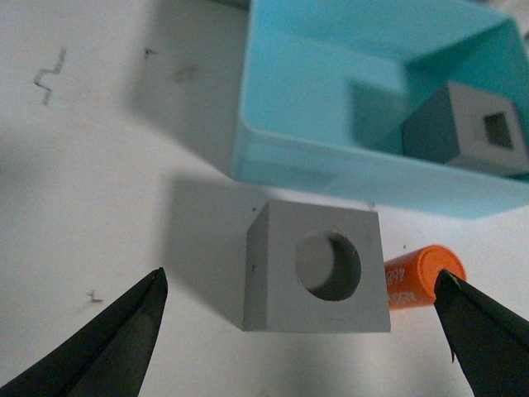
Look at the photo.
To swap the places of the gray cube at x=294, y=294 and the orange cylinder at x=412, y=273, which way in the image must the gray cube at x=294, y=294 move, left or right?
right
Suppose the orange cylinder at x=412, y=273 leans over sideways onto the gray cube at x=294, y=294. Which side of the orange cylinder at x=412, y=273 should be propped, right or left, camera's view?
left
